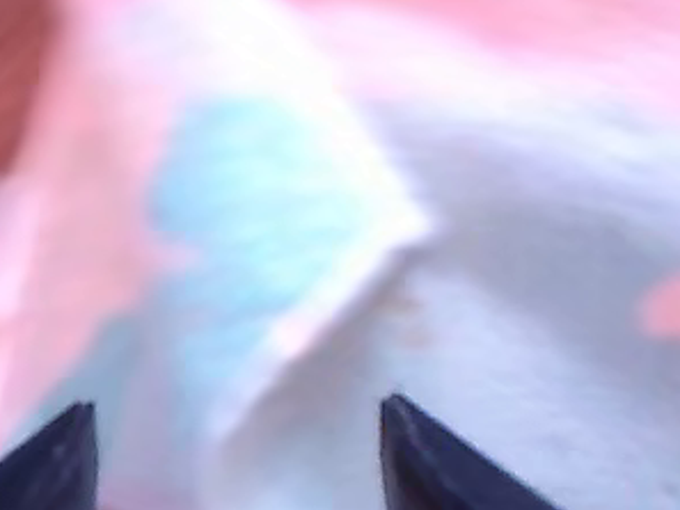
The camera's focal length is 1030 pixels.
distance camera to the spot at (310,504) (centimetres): 19.0
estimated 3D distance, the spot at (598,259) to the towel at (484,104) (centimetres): 3.5
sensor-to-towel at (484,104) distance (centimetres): 19.9
